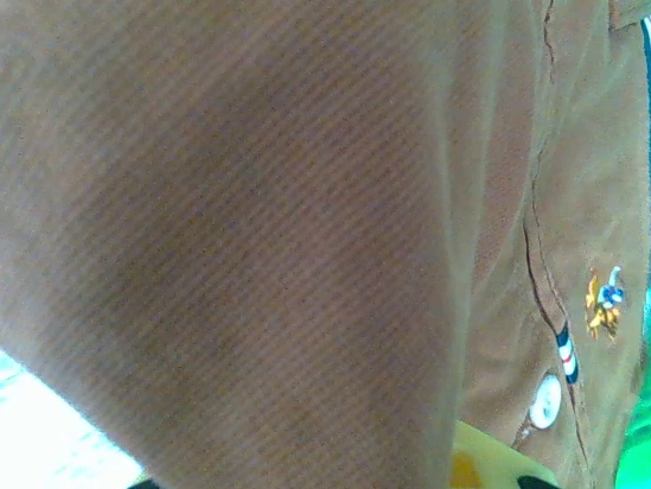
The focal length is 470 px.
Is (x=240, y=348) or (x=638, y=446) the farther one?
(x=638, y=446)

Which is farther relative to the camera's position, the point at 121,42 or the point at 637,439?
the point at 637,439

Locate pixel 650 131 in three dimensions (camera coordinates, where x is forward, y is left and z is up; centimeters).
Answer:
(21.7, -15.7, 5.5)

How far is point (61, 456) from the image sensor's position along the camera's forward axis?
42.3cm

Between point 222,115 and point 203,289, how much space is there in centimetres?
2.0

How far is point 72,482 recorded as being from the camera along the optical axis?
46.1 cm

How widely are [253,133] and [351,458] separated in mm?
40

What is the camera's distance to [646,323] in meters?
0.227

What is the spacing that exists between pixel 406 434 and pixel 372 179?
1.23 inches

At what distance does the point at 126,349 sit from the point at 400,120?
0.133ft

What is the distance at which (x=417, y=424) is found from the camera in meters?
0.057

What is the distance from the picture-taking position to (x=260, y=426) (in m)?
0.056

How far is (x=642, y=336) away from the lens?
0.224 metres

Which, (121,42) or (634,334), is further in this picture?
(634,334)

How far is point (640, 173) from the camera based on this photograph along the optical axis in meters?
0.214

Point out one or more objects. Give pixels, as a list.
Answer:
- white button [546, 402]
- small embroidered logo [606, 302]

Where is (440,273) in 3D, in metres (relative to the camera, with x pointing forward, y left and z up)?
(0.057, -0.014, -0.004)

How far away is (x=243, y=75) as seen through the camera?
0.170 feet
